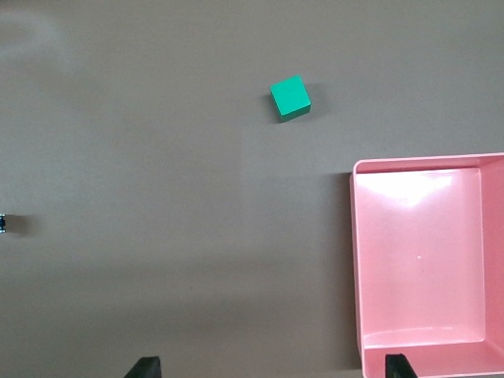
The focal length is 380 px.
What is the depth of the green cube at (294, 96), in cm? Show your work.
Actual span: about 4.8 cm
Edge pixels: (276, 104), (306, 92)
Apparent span = sqrt((306 - 276)^2 + (104 - 92)^2) = 32 px
Distance = focal length * actual span / apparent span = 380 * 4.8 / 32 = 57.0 cm
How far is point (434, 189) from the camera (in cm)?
63.8
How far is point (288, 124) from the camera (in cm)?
63.0
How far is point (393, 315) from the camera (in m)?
0.65
